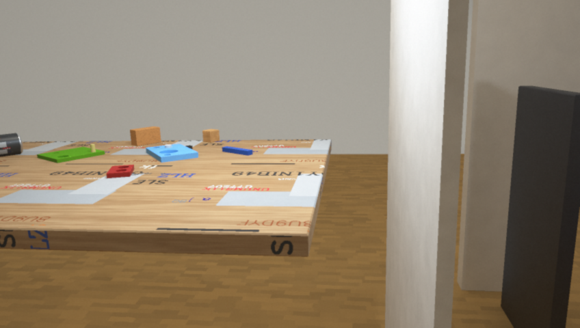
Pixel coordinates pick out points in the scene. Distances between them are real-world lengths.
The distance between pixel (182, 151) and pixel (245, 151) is 14.5cm.
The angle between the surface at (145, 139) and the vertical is 0 deg.
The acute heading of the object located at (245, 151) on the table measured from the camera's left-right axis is 40 deg.
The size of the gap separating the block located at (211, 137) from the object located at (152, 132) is 11.8cm.
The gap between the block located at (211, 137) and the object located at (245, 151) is 12.9cm.
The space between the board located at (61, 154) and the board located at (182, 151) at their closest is 9.8cm.
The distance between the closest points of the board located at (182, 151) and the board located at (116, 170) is 6.8cm.
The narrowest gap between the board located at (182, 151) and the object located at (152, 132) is 10.8cm.
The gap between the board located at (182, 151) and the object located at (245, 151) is 6.9cm.
